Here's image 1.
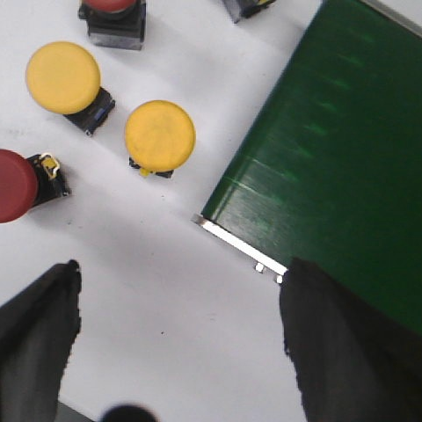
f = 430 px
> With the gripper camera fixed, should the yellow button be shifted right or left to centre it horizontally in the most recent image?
Right
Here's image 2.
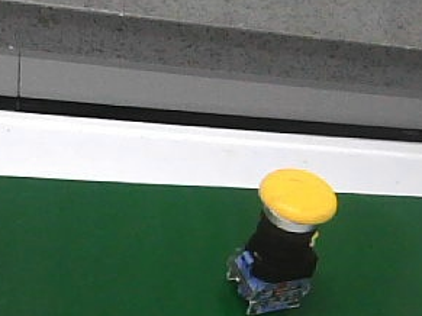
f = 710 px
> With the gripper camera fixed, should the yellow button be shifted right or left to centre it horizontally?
Left
